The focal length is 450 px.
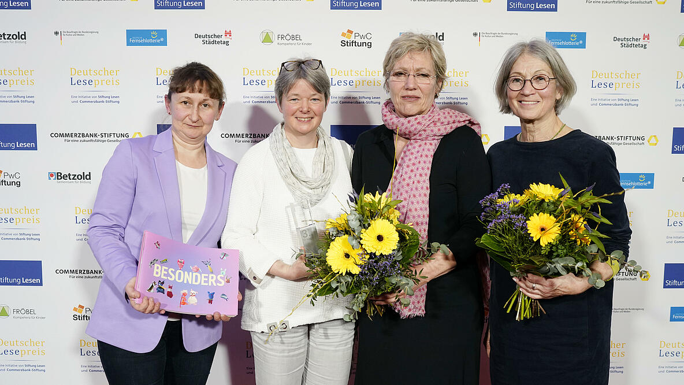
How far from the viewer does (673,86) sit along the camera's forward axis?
312cm

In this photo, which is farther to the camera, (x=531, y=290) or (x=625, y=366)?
(x=625, y=366)

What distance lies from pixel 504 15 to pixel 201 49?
2059 mm

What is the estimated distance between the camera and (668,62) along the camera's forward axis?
10.2 feet

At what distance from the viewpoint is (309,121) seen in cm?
204

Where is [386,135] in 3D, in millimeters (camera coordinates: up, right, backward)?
(271, 210, -2150)

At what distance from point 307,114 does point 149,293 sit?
101 cm

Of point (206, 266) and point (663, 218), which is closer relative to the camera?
point (206, 266)

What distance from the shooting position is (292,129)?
2.05m

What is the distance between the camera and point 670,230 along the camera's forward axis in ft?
10.4

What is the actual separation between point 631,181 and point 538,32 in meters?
1.24

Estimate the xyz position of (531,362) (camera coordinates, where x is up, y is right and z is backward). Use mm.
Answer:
(-702, 785, -1869)

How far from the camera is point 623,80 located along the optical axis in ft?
10.2

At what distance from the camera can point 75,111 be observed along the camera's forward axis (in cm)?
308

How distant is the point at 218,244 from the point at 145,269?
0.45 metres

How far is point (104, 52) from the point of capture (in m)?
3.05

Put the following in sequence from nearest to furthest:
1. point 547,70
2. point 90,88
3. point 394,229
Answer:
point 394,229 < point 547,70 < point 90,88

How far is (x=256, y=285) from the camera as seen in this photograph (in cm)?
201

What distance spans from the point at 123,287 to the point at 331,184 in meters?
0.99

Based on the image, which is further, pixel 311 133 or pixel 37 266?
pixel 37 266

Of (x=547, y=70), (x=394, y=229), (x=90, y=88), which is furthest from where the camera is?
(x=90, y=88)

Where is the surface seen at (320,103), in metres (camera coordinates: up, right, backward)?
(0.41, -0.10, -2.05)

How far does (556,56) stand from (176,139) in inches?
68.3
